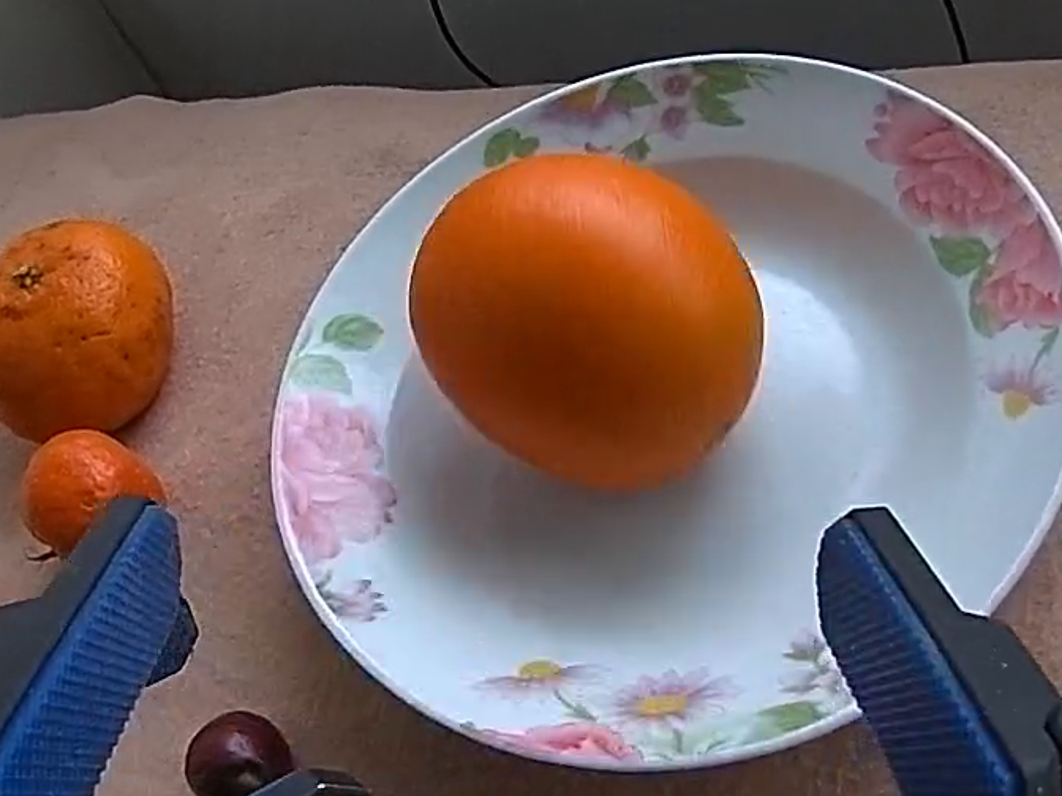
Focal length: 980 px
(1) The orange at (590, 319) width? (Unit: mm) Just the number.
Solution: 71
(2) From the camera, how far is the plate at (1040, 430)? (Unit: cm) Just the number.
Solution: 15.5
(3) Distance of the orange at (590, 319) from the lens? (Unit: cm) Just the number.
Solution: 17.0
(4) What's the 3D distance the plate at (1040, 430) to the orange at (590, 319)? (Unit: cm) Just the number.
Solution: 8.6
